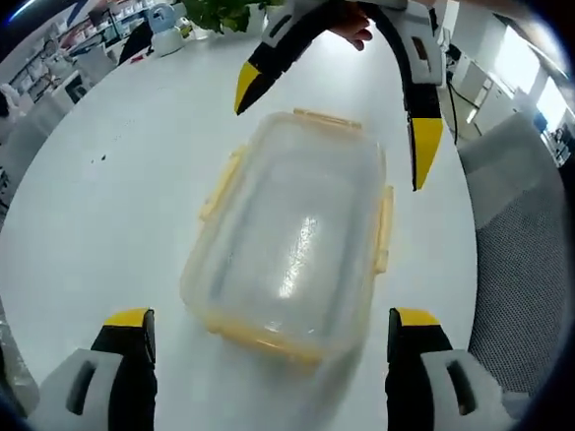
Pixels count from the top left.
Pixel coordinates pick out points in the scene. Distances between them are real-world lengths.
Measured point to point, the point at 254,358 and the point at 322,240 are 0.125 m apart.
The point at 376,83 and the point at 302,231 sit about 0.373 m from each other.
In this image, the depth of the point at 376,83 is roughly 0.346 m.
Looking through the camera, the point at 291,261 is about 0.185 m away.
